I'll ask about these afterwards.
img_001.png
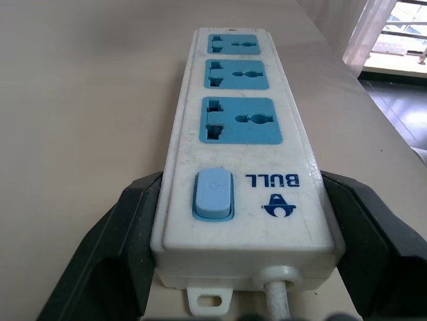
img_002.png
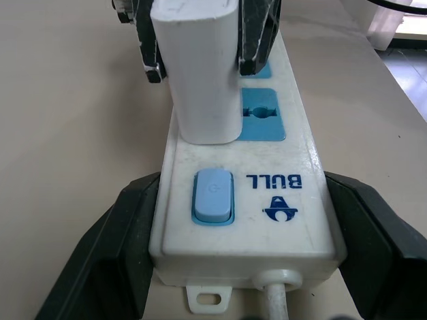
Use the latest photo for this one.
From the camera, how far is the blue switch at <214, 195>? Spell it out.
Eighty-three millimetres.

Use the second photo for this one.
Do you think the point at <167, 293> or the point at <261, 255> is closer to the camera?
The point at <261, 255>.

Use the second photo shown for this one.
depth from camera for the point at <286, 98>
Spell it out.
One hundred twenty-one millimetres.

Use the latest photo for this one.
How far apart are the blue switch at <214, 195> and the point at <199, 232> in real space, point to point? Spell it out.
Twelve millimetres.

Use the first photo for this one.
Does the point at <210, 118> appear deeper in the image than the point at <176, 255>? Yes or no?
Yes.

